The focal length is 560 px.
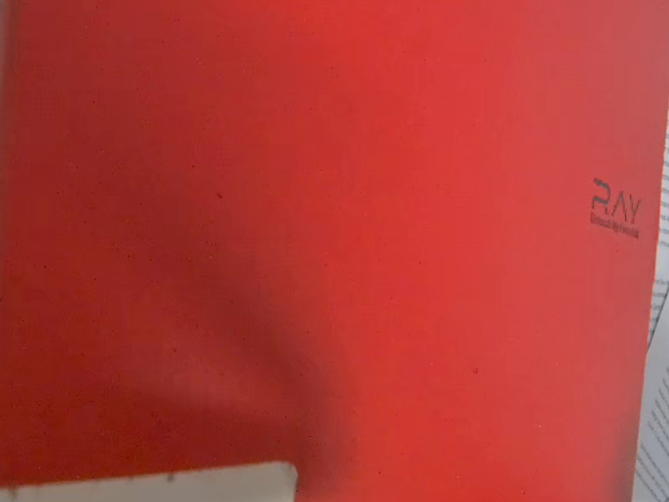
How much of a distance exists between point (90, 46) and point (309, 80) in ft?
0.137

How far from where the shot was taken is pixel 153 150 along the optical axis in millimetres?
85

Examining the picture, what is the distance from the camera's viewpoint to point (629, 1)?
19.8 centimetres

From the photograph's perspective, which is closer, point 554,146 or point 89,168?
point 89,168

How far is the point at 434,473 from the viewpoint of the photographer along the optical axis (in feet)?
0.466

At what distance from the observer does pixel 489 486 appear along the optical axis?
0.530ft

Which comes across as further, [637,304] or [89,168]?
[637,304]

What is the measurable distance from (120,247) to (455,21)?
0.093 meters

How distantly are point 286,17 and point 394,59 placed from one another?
2.8 centimetres

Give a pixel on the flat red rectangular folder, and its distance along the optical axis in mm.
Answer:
[307, 117], 106 mm

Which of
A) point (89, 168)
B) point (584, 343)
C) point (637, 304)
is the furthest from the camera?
point (637, 304)

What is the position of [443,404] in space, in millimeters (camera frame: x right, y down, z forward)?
(24, 34, 142)

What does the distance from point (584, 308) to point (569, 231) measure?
0.086 feet

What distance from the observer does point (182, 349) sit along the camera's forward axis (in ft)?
0.290

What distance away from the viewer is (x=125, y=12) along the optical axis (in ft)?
0.269

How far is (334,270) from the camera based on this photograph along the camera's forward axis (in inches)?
4.44

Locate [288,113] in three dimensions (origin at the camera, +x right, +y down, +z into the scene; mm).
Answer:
(-10, -23, 103)

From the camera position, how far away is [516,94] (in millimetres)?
156
